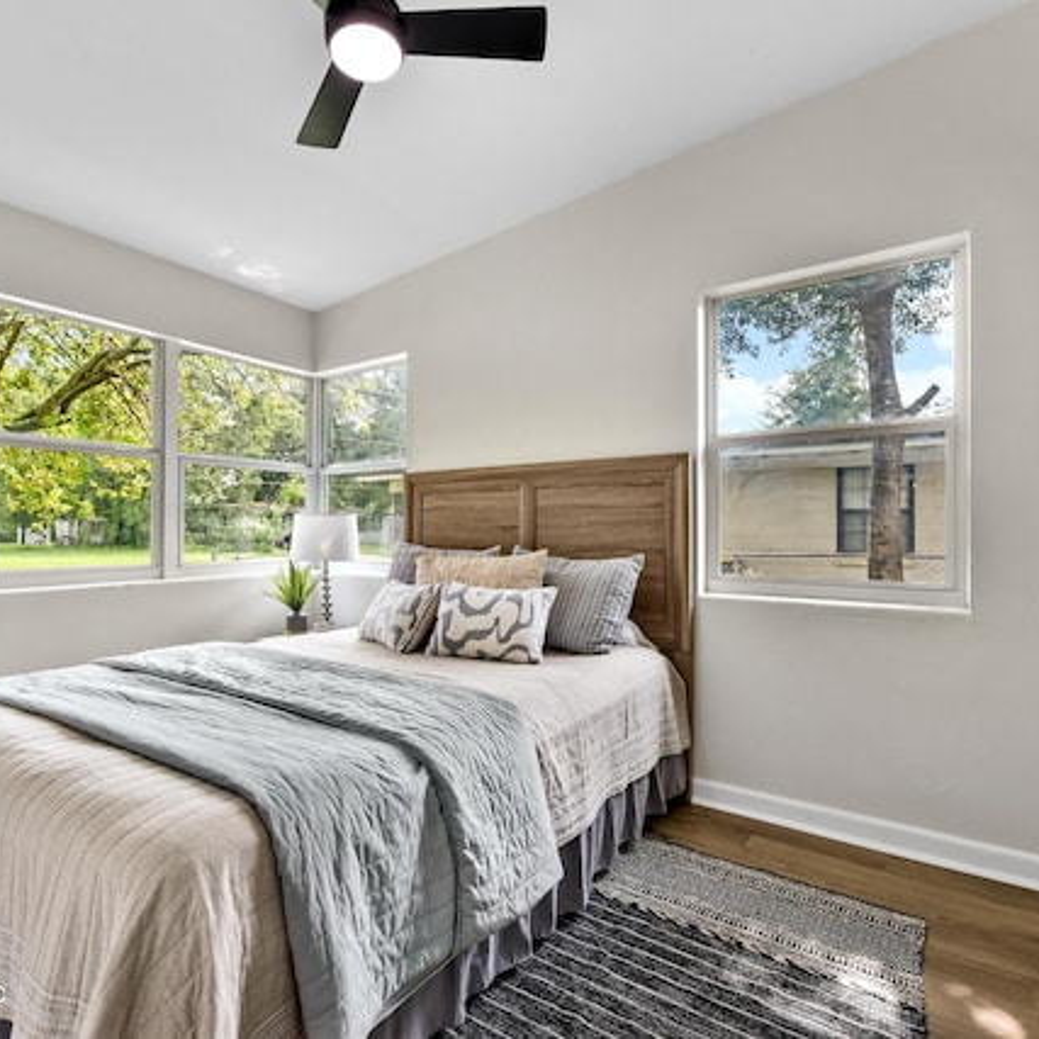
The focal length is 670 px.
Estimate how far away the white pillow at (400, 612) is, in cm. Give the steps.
Endpoints: (362, 618), (436, 618)
Real size ≈ 30.9 cm
Size in pixels = 436 - 362 = 74 px
Depth = focal length · real size / size in pixels = 670 · 30.9 / 74 = 279.8 cm
